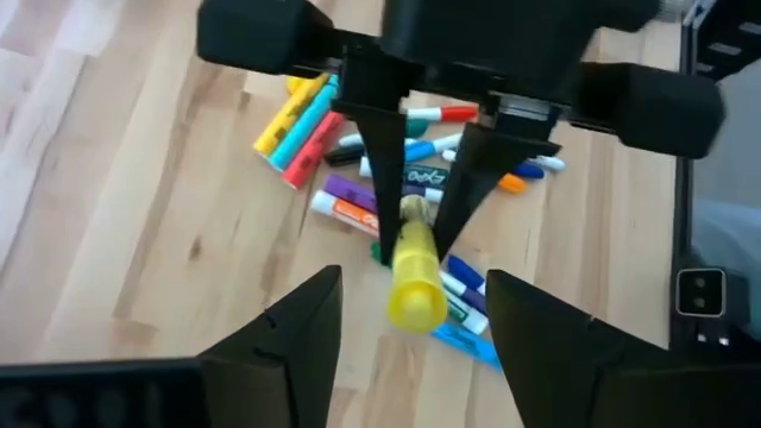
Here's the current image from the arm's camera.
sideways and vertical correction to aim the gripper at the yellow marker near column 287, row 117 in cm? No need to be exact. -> 10 centimeters to the left / 2 centimeters up.
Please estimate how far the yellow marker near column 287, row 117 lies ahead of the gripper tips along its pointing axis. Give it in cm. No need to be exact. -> 26 centimeters.
